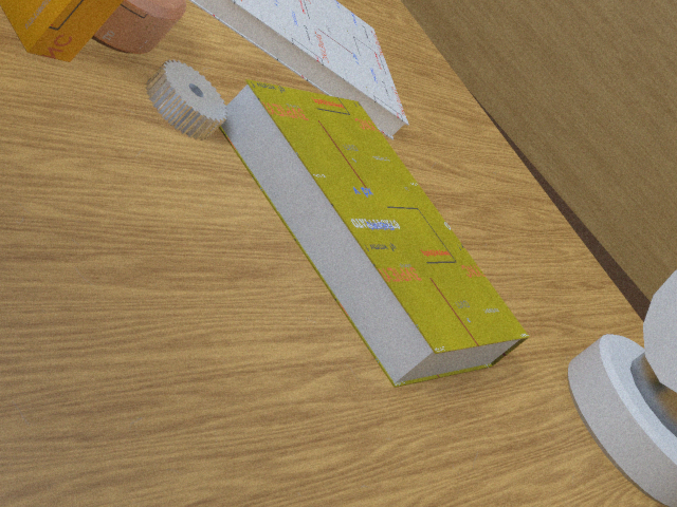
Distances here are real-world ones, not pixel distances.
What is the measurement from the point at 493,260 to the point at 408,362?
0.831 ft

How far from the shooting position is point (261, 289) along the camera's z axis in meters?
0.606

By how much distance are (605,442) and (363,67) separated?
12.28 inches

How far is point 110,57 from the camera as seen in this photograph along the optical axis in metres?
0.653

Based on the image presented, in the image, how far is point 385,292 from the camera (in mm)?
642

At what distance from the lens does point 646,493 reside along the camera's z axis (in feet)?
2.574

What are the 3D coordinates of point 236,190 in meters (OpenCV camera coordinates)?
(-0.054, -0.033, 0.657)

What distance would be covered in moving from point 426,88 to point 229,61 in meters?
0.303

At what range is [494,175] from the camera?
1.007m

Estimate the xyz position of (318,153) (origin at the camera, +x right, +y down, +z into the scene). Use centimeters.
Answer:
(-1.1, -5.5, 68.7)

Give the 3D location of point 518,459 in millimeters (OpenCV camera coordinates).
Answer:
(99, 114, 689)

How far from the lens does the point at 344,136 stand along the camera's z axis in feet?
2.403

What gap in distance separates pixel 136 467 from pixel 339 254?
0.755 feet

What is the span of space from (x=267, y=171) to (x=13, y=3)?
0.528 ft

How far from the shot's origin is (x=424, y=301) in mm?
658

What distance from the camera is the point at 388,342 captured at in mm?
641

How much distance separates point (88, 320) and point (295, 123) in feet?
0.782

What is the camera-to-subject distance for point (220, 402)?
0.517 meters
